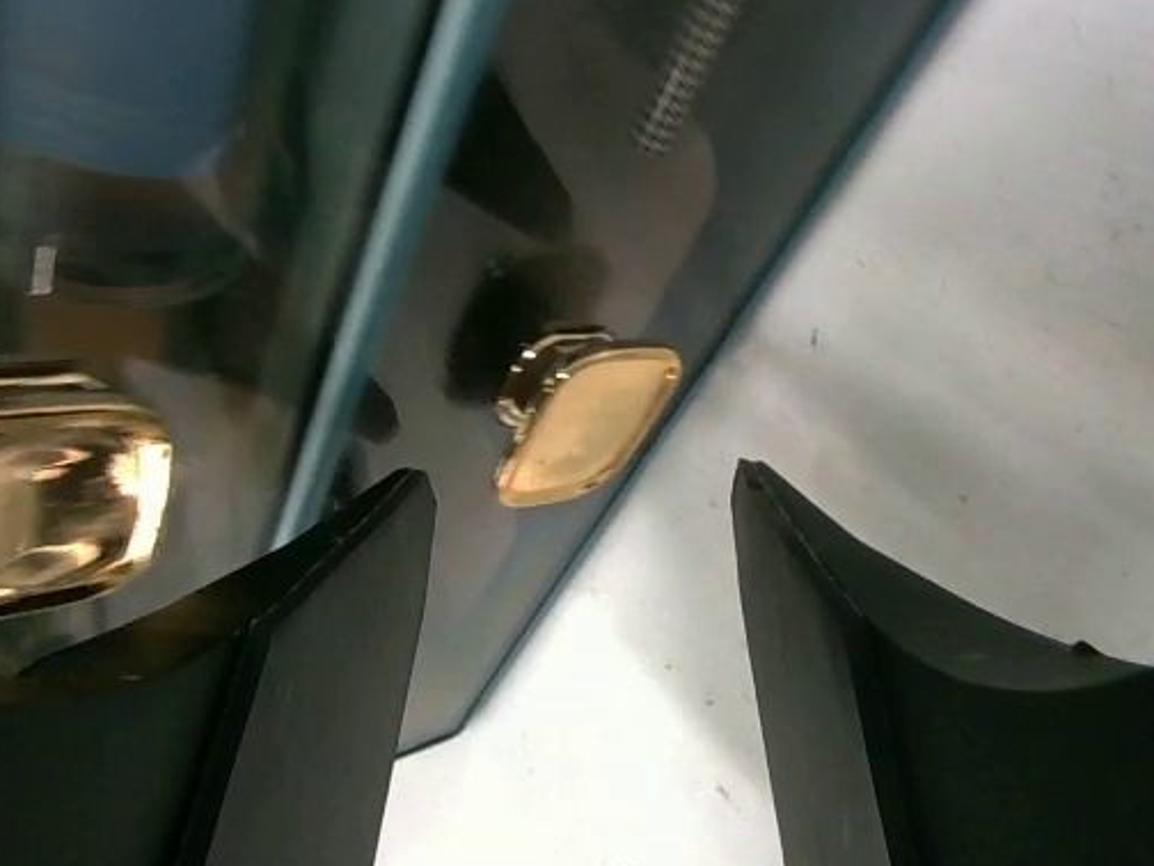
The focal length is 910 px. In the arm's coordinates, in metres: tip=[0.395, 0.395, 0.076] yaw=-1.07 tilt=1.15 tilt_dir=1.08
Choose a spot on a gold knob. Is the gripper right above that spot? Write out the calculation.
Gold knob: pixel (21, 473)
Spot straight below the gripper: (582, 483)
Offset right in the picture ≈ 0.003 m
Offset up in the picture ≈ 0.008 m
Picture right, in the arm's axes = (cos(yaw), sin(yaw)) = (cos(-1.07), sin(-1.07)) = (0.480, -0.877)
Picture up, in the arm's axes = (-sin(yaw), cos(yaw)) = (0.877, 0.480)
Move = offset right × picture right + offset up × picture up = 0.003 × (0.480, -0.877) + 0.008 × (0.877, 0.480) = (0.008, 0.001) m
Goal = tip + move = (0.395, 0.395) + (0.008, 0.001) = (0.403, 0.396) m
Length of the move = √(0.008² + 0.001²) = 0.008 m
Lined up (within 0.02 m)? 0.008 < 0.02, so yes
